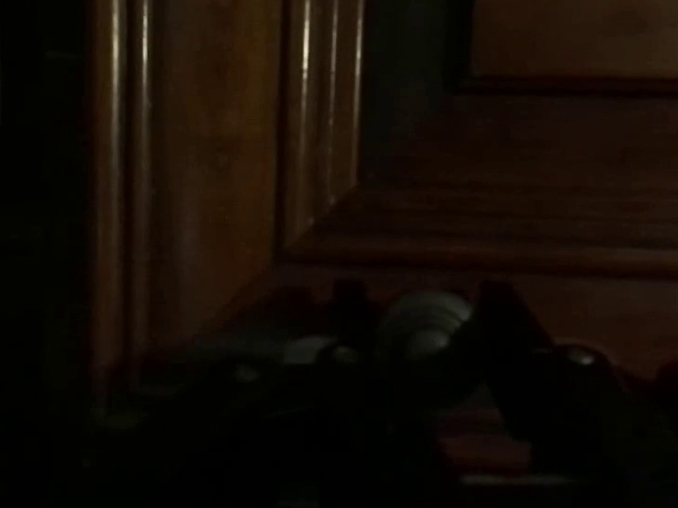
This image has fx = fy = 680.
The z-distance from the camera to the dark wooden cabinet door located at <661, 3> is 0.17 m.
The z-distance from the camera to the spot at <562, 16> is 0.17 m.
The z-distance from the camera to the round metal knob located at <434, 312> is 0.16 m.
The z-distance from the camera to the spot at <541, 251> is 0.18 m.
